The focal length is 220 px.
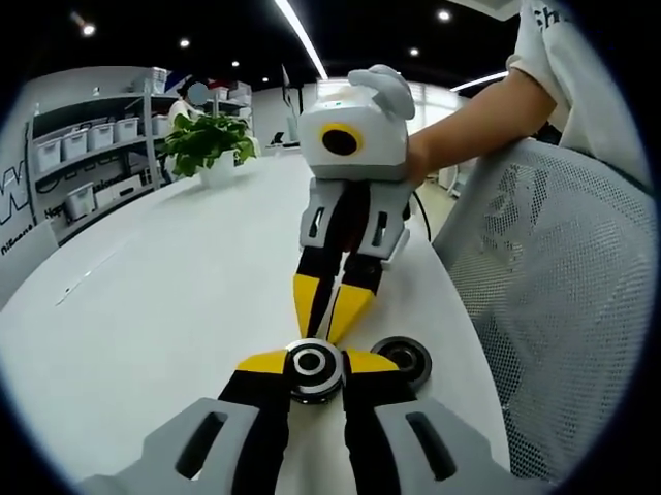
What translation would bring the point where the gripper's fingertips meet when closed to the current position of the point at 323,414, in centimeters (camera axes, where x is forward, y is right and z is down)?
(-1.3, -0.4, 3.8)

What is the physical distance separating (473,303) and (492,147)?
19.3 centimetres

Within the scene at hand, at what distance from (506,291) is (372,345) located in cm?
14.5

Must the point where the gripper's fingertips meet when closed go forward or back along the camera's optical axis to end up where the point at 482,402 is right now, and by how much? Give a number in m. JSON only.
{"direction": "back", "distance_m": 0.027}

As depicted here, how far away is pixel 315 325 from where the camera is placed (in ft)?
0.492

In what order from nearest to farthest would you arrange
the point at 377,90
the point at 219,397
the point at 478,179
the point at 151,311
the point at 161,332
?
1. the point at 219,397
2. the point at 377,90
3. the point at 161,332
4. the point at 151,311
5. the point at 478,179

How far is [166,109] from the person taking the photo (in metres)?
1.959

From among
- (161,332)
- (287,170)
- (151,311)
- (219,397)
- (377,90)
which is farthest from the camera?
(287,170)

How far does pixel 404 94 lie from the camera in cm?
10.5

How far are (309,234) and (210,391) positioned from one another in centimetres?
13.8

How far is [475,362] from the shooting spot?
0.119 m

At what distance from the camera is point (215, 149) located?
0.614 m

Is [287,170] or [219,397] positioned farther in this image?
[287,170]

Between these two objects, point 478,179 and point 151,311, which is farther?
point 478,179

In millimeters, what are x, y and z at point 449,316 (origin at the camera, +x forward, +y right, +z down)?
(165, 111, 58)

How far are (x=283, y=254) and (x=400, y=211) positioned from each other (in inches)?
6.44

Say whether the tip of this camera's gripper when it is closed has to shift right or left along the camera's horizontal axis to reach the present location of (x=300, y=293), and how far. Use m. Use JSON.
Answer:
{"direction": "left", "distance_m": 0.021}

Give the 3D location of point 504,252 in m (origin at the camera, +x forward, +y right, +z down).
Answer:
(0.172, 0.189, 0.002)

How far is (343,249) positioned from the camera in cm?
19.0

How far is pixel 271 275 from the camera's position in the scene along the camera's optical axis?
228 mm

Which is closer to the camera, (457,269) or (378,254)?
(378,254)

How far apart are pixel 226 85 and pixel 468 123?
191.58 inches

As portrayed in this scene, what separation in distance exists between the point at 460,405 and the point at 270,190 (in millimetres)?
602

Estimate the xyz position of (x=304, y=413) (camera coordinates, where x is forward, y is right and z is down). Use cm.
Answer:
(10.3, -1.2, 9.6)

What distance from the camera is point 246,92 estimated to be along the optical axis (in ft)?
10.995

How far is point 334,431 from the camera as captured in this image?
0.301 ft

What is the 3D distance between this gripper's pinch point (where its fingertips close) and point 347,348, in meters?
0.036
